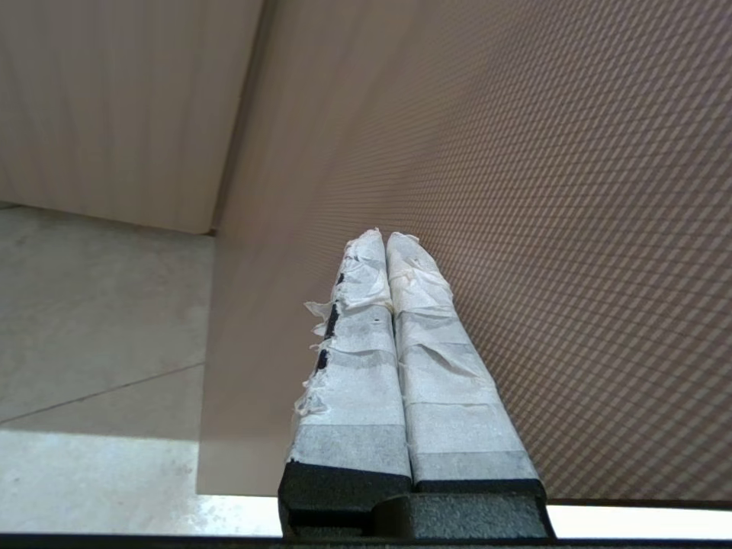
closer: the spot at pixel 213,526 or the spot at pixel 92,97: The spot at pixel 92,97.
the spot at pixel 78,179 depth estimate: 68 cm.
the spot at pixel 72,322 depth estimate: 74 cm.
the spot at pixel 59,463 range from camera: 66 cm.
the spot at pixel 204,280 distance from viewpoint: 85 cm.
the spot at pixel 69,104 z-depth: 54 cm.
